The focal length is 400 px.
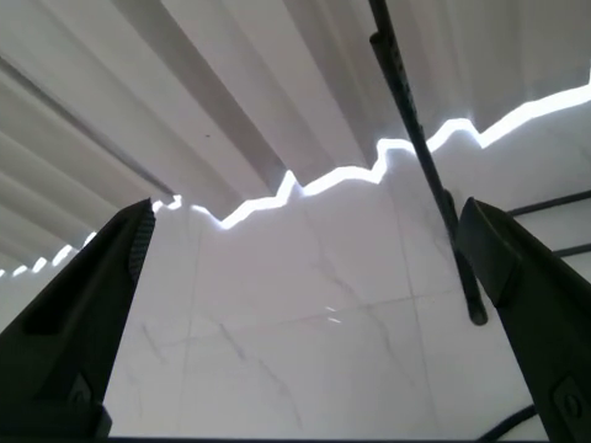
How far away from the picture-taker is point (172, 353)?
132.4cm

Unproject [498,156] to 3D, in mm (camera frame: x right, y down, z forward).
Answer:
(569, -183, 1170)

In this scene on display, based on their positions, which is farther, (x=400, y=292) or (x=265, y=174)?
(x=265, y=174)

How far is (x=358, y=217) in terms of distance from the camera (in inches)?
49.40

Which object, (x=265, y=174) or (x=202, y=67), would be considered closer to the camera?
(x=202, y=67)

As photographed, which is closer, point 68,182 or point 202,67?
point 202,67

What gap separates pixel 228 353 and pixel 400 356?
520 mm

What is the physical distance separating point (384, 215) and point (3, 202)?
55.62 inches

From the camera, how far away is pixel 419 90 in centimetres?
117.7

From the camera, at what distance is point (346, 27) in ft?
3.360

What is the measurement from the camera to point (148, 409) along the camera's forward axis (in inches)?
49.91

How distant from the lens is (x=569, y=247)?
1.009 metres

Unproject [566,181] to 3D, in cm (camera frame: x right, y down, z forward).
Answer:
(69.7, -10.3, 107.4)

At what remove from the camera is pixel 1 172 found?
1.364 m

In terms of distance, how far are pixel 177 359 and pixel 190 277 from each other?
284mm

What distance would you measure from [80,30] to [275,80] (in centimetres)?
50.6

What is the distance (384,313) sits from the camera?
3.612 ft

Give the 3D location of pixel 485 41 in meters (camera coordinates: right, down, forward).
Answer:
(0.481, -0.460, 1.049)

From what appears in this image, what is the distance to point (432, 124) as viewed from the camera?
126.7cm

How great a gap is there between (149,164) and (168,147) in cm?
10.6

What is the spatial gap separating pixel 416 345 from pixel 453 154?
1.875ft
